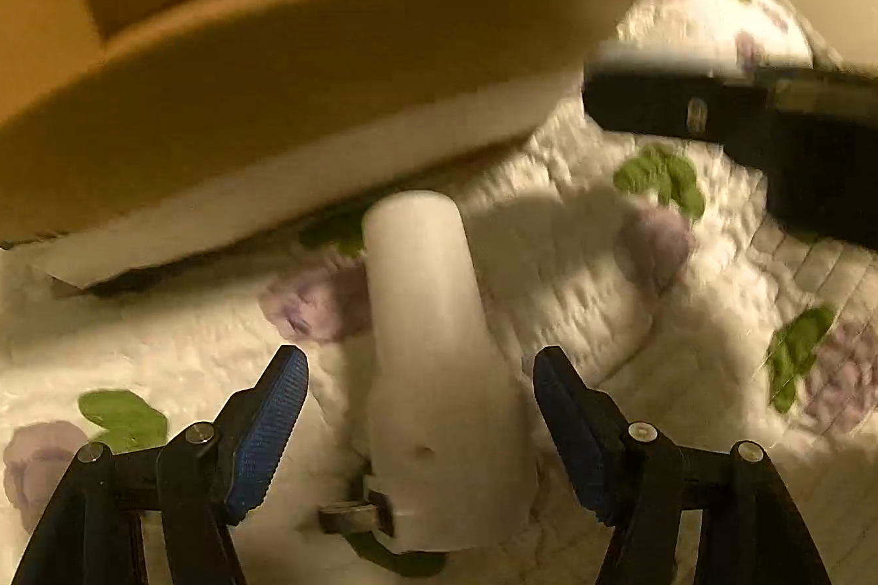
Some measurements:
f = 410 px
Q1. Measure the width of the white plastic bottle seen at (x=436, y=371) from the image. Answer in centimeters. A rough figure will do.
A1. 3cm.

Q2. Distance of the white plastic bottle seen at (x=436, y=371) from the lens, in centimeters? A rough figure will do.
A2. 9cm.

